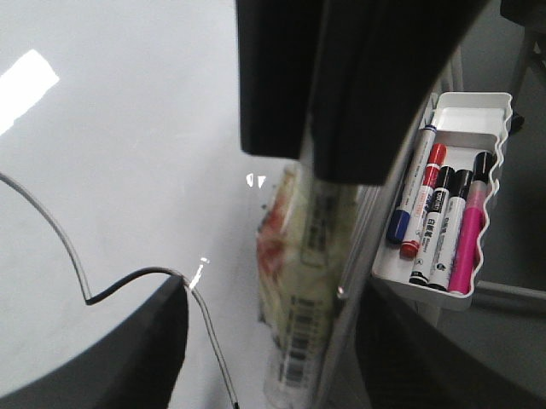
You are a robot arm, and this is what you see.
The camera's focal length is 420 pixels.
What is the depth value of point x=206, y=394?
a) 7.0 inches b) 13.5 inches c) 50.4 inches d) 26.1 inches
a) 7.0 inches
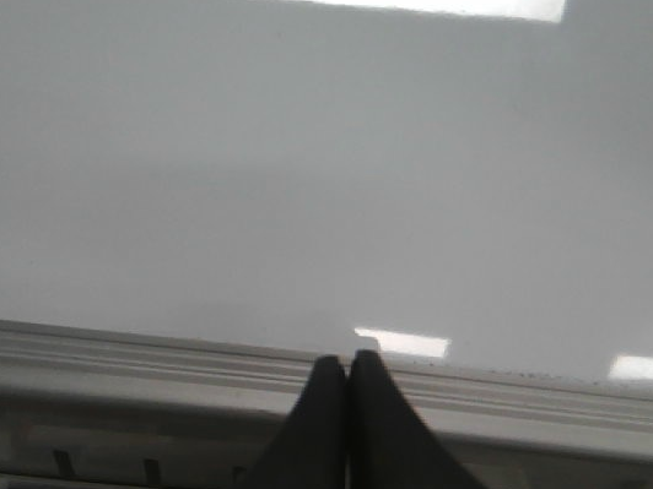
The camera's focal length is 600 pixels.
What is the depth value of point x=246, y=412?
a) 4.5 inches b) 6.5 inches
b) 6.5 inches
